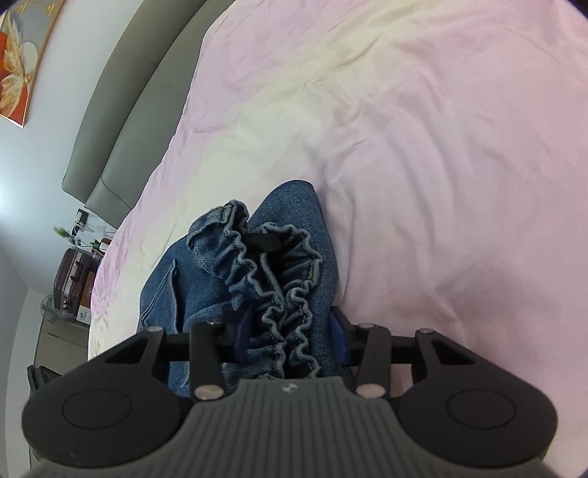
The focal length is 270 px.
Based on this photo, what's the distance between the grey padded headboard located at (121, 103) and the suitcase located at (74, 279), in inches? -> 61.4 inches
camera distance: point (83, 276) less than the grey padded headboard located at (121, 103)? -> no
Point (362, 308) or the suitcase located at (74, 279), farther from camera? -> the suitcase located at (74, 279)
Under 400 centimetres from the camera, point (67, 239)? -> yes
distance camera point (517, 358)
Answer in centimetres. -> 9.6 centimetres
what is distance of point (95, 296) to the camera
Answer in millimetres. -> 945 millimetres
